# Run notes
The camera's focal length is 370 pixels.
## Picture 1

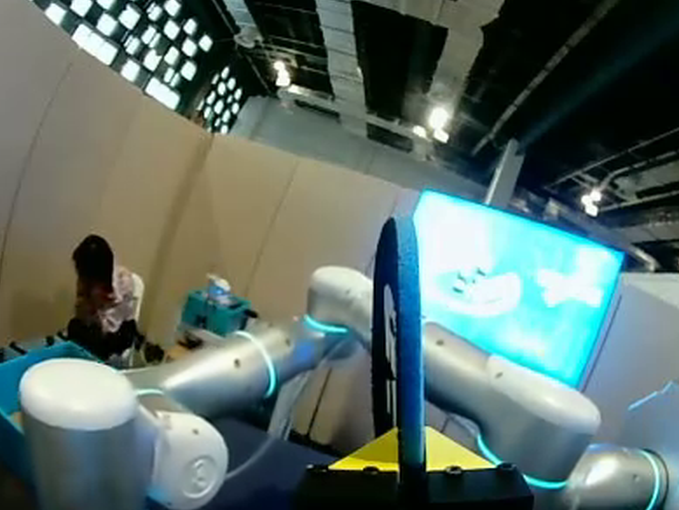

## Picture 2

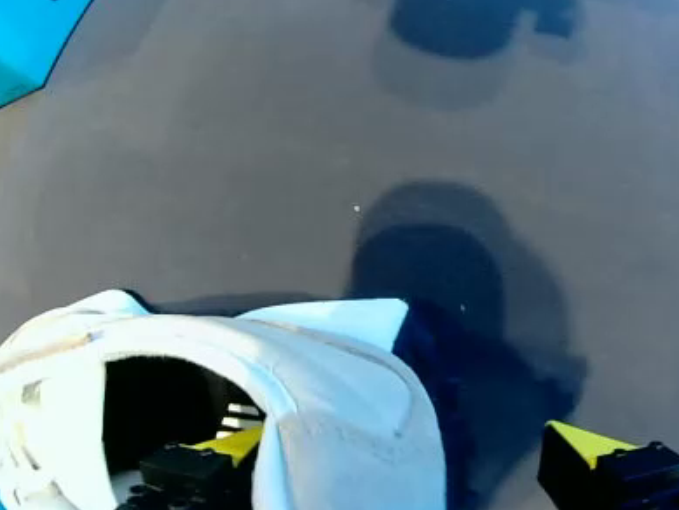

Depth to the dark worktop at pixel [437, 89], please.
about 0.16 m
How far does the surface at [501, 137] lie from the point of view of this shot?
about 0.15 m
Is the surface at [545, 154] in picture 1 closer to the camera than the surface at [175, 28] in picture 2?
no
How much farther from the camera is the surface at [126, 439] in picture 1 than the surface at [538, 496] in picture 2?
0.07 m
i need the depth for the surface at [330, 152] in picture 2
about 0.17 m
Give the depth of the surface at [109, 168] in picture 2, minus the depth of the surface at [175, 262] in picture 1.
-2.55 m
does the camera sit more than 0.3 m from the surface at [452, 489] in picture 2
no
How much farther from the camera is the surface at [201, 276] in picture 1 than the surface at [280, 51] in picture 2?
2.49 m
